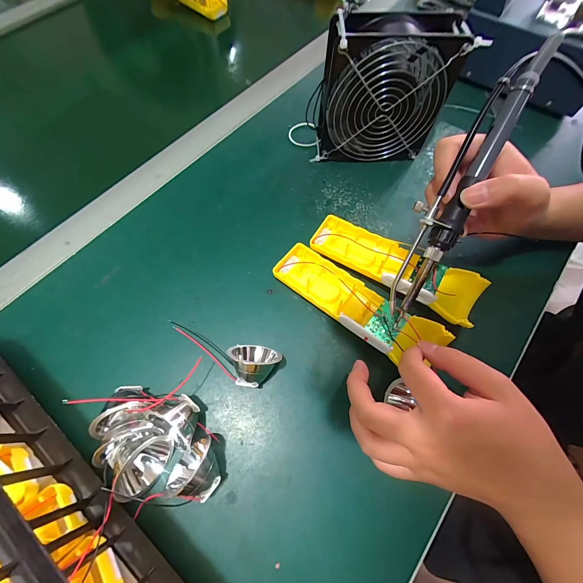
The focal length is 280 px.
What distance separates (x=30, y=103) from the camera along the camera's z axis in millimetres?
1044

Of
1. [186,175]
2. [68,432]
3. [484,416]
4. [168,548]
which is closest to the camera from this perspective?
[484,416]

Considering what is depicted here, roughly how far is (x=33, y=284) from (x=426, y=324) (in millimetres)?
369

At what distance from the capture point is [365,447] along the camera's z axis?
0.191m

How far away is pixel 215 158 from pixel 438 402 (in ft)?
1.096

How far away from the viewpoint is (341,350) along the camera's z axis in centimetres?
25.3

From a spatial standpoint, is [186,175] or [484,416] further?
[186,175]

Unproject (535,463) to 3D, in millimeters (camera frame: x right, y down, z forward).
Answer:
(143, 101, 161)

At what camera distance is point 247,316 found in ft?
0.896

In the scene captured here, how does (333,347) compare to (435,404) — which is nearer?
(435,404)

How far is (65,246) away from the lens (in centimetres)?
29.2

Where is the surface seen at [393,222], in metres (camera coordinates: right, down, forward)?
(0.113, -0.075, 0.311)

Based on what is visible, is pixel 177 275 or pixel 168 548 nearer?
pixel 168 548

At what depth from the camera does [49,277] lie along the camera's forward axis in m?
0.278

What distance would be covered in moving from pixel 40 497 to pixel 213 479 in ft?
0.375

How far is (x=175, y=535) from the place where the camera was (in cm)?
19.6

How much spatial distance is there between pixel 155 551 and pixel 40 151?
1608 mm

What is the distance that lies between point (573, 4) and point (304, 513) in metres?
0.600

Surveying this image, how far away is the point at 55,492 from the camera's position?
7.46 inches

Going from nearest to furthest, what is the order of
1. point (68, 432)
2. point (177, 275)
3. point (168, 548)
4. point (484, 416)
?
1. point (484, 416)
2. point (168, 548)
3. point (68, 432)
4. point (177, 275)

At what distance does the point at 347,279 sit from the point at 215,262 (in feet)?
0.446

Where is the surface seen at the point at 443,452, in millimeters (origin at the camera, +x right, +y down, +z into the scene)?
(92, 98, 168)

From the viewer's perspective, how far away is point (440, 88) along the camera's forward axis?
0.892 ft
